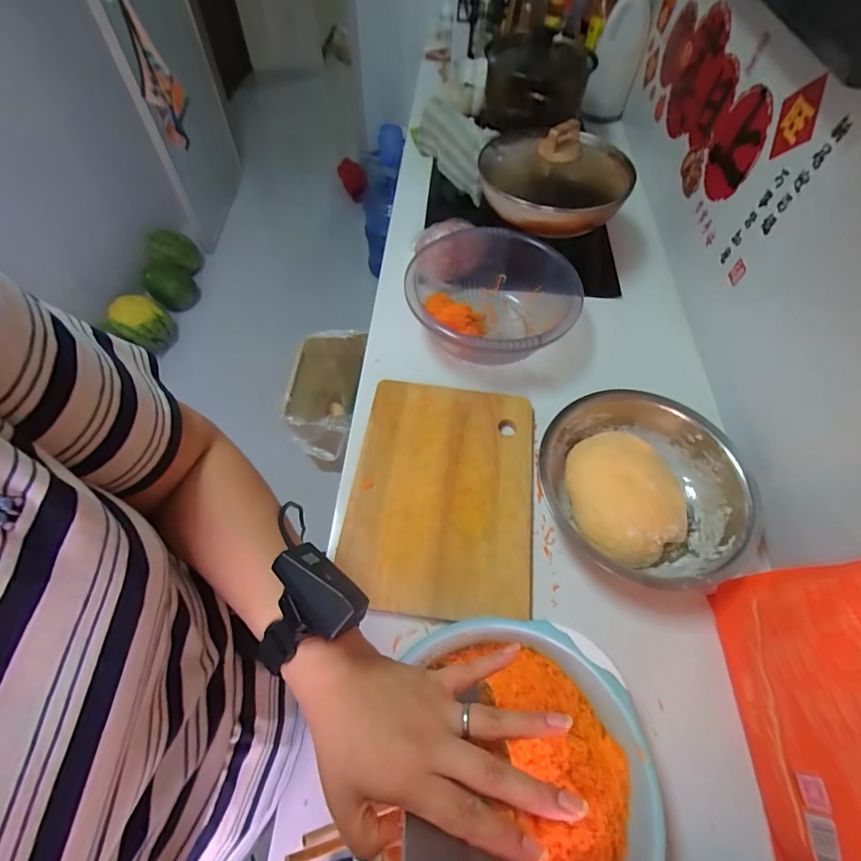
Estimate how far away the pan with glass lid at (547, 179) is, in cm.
82.1
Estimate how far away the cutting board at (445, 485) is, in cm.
63.1
